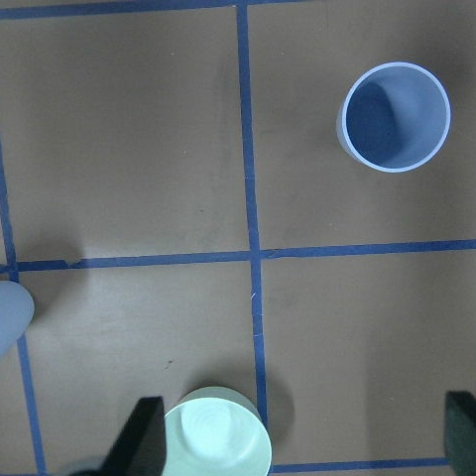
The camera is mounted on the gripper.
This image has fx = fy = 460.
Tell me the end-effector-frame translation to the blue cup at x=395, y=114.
102 mm to the right / 140 mm up / 273 mm forward
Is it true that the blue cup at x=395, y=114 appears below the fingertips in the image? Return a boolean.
false
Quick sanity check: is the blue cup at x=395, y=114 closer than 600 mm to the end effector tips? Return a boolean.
true
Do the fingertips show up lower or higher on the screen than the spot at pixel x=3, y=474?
higher
